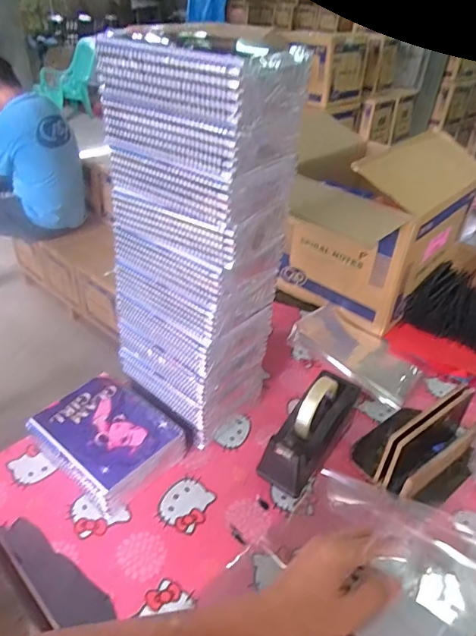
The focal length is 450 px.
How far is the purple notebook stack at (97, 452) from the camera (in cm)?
72.4
